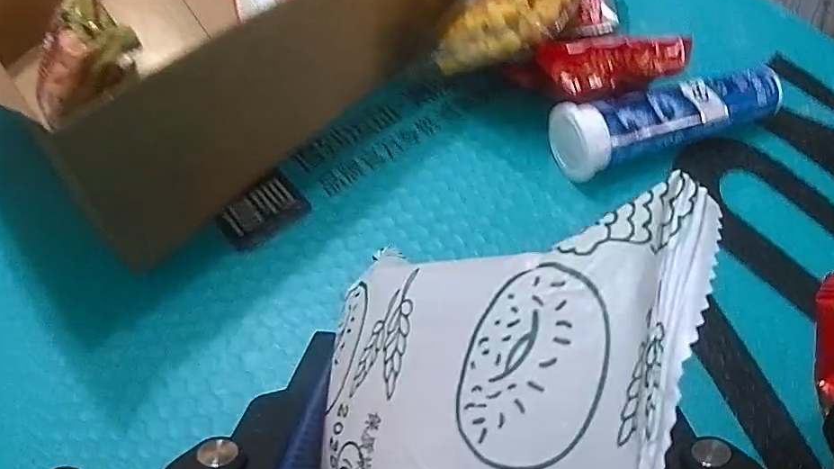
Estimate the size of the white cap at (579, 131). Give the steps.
Actual size ≈ 3.4 cm
Opposite edges: (578, 103), (583, 182)
Apparent size = √((583 − 578)² + (182 − 103)²) = 79 px
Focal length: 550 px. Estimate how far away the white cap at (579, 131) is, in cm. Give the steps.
Depth = focal length × actual size ÷ apparent size = 550 × 3.4 ÷ 79 = 23.7 cm
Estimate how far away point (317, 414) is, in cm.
9.0
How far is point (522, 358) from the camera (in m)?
0.07
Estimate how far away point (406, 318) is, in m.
0.09
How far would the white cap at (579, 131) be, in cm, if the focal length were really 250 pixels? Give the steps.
Depth = focal length × actual size ÷ apparent size = 250 × 3.4 ÷ 79 = 10.8 cm
